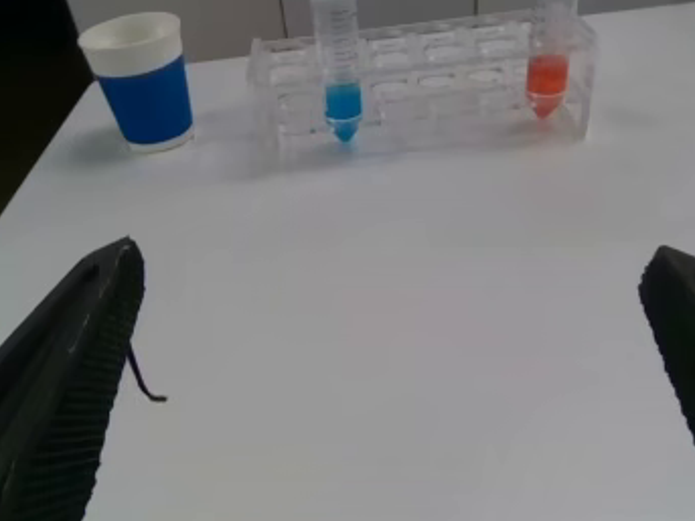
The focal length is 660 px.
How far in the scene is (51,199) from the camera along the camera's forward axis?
491 millimetres

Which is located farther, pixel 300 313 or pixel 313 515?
pixel 300 313

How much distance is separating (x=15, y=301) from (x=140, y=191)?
0.126m

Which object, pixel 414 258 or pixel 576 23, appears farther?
pixel 576 23

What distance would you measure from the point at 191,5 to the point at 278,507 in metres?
1.207

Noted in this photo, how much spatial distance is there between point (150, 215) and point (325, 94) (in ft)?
0.490

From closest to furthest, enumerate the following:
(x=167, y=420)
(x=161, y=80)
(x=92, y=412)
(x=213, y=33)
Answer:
(x=92, y=412) < (x=167, y=420) < (x=161, y=80) < (x=213, y=33)

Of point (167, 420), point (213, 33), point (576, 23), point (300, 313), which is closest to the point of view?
point (167, 420)

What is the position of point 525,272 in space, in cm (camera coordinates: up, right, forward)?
(-0.7, 10.1, 37.3)

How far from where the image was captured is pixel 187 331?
14.29 inches

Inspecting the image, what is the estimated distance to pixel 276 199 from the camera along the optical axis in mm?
457

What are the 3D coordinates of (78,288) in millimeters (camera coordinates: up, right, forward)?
(-4, -41, 98)

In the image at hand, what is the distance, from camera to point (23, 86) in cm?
282.4

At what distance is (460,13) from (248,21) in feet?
1.457

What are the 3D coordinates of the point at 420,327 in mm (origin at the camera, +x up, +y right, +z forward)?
(-36, 38, 348)

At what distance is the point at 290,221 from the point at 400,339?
0.131 meters

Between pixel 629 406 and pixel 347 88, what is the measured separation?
0.281 m

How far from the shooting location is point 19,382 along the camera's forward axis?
0.082 metres

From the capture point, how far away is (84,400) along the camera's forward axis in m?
0.088

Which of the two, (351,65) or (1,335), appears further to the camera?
(351,65)

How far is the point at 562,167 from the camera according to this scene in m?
0.453

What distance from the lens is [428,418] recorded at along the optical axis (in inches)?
11.85

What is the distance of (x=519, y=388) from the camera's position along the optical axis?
12.20 inches
